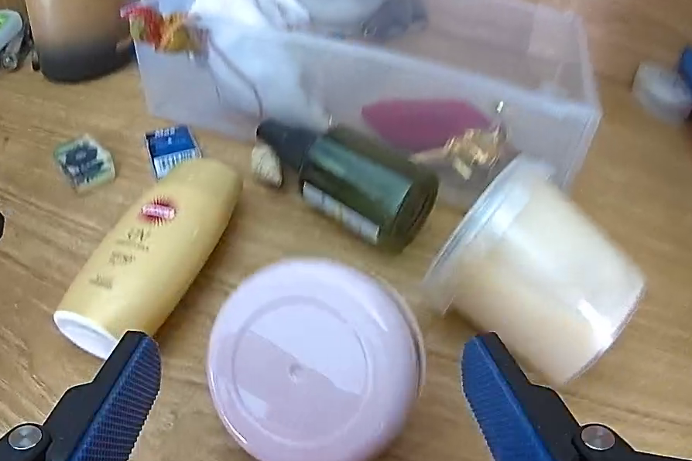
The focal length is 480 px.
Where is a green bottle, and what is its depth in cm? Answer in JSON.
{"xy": [363, 185], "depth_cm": 20.2}
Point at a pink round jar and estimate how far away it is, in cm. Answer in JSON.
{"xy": [316, 370], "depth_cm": 11.7}
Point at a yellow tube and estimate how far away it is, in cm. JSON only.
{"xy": [154, 247], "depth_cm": 17.7}
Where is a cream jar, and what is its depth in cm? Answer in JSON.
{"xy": [541, 293], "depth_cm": 14.0}
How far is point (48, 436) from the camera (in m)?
0.068
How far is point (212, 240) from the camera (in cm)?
19.6
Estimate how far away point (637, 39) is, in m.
0.354
